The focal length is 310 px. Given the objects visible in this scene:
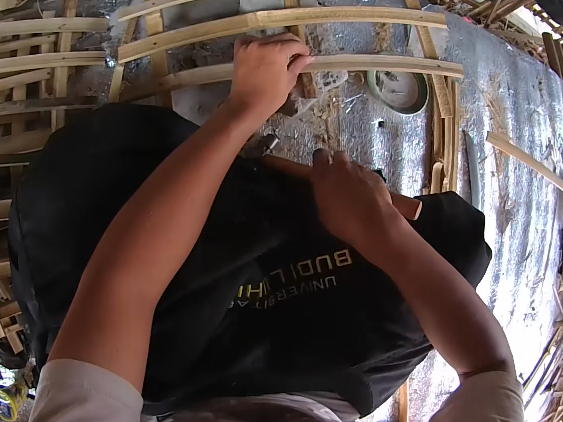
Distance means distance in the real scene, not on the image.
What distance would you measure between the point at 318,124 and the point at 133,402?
48.0cm

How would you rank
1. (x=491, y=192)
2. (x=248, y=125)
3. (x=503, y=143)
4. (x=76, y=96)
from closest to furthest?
(x=248, y=125)
(x=76, y=96)
(x=503, y=143)
(x=491, y=192)

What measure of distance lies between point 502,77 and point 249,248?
78.4 centimetres

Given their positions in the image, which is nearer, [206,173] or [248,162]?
[206,173]

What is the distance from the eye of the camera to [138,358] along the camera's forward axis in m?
0.21

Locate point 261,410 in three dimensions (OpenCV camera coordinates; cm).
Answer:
(-2.2, 22.3, 29.4)

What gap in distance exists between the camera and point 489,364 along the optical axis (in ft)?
0.82

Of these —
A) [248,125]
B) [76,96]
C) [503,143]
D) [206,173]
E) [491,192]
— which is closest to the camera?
[206,173]

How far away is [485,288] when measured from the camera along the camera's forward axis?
2.088ft

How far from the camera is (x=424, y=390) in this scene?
0.59m

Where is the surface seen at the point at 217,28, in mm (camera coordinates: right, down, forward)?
(-90, -267, 384)

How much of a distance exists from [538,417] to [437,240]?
1.36 meters

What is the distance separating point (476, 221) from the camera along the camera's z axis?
0.41 metres

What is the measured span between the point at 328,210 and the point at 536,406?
1.37 metres

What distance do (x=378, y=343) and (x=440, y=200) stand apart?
0.763 feet

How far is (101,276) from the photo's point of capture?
0.21m

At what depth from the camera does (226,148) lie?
32.1 cm

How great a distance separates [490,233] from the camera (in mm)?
627

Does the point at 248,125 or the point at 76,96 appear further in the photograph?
the point at 76,96

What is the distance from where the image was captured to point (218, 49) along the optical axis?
46.9 cm

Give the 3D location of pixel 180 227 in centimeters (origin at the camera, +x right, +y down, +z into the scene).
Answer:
(-9.4, 1.4, 27.8)

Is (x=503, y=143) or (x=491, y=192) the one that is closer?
(x=503, y=143)

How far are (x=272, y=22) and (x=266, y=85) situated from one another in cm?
14.3
